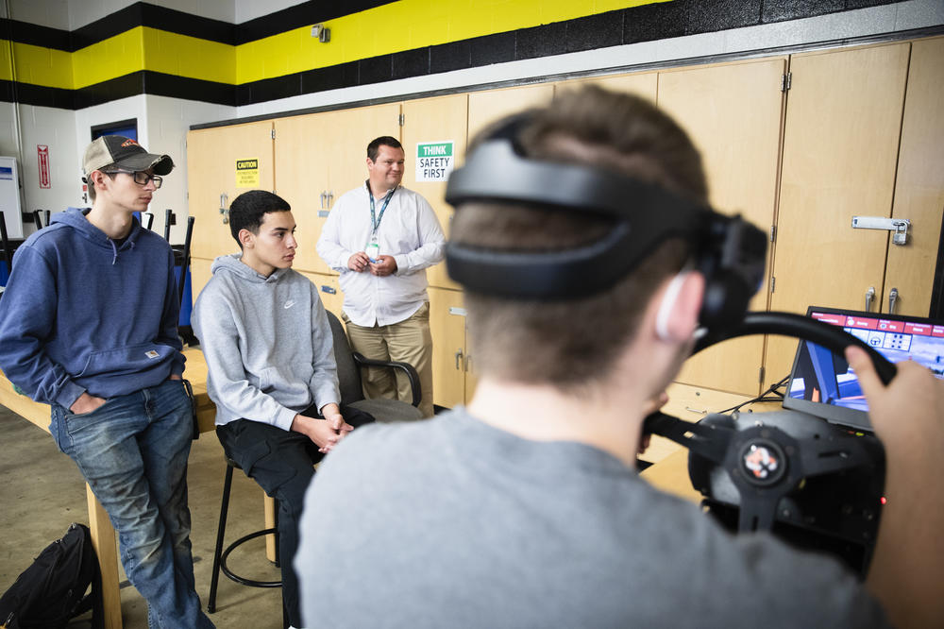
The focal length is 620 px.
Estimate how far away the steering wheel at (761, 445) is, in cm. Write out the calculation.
Endpoints: (645, 422), (883, 505)
Real span ~ 27.7 cm
Apparent span = sqrt((883 - 645)**2 + (505 - 422)**2) = 252 px
Depth = focal length * real span / apparent span = 620 * 27.7 / 252 = 68.2 cm
